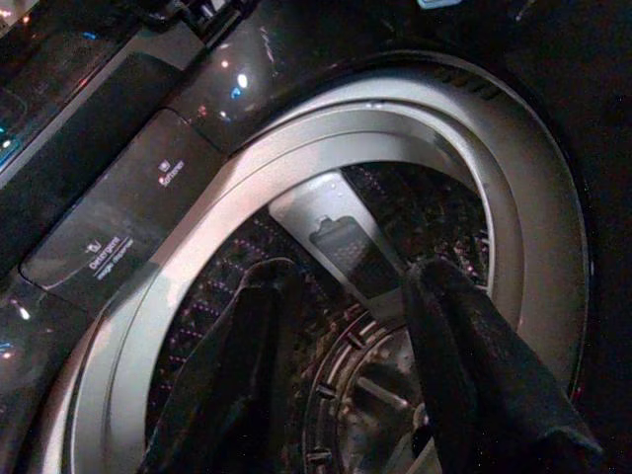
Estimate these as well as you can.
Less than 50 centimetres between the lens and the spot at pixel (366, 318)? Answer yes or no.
no

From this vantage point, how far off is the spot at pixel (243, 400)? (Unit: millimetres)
The camera is separated from the spot at pixel (243, 400) by 61 millimetres.

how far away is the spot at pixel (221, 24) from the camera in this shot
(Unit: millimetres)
In camera coordinates, the spot at pixel (221, 24) has a depth of 339 millimetres.

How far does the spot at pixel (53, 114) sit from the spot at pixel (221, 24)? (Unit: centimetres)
The distance from the spot at pixel (221, 24) to the spot at pixel (53, 114) is 15.3 centimetres.

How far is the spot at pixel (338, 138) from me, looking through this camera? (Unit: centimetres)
The estimated depth of the spot at pixel (338, 138) from the camera is 43.7 centimetres.

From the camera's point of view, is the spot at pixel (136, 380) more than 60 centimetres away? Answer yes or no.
no

